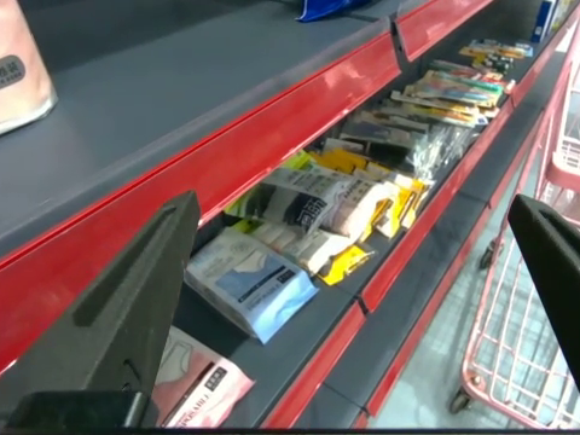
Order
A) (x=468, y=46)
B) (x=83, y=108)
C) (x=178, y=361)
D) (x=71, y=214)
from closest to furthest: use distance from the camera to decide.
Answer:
(x=71, y=214) < (x=83, y=108) < (x=178, y=361) < (x=468, y=46)

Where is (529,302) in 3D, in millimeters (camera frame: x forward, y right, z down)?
(1067, 685, 244)

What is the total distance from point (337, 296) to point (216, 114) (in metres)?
0.472

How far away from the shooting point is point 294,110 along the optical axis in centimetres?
27.8

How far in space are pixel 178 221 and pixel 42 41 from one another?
336 mm

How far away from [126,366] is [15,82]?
216mm

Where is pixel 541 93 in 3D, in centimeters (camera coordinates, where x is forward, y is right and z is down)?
(167.0, 112.1, -55.3)

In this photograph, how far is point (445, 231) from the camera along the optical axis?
120.1 centimetres

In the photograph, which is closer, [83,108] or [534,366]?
[83,108]

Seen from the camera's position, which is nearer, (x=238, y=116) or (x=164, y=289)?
(x=164, y=289)

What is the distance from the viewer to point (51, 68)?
31.1 cm

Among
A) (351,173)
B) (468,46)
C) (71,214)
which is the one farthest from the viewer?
(468,46)

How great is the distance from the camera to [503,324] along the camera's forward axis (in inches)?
43.59

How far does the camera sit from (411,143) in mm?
857

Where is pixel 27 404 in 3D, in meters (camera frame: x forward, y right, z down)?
(0.068, -0.043, 0.030)

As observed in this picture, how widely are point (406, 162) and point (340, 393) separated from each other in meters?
0.547

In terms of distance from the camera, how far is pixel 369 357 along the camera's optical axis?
3.106 ft

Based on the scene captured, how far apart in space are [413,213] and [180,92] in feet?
1.914

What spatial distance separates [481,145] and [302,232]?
1.816 feet

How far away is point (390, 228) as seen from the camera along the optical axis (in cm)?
73.5

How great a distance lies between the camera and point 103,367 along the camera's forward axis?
0.076m

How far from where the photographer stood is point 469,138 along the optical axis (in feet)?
3.039

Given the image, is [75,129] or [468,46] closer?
[75,129]
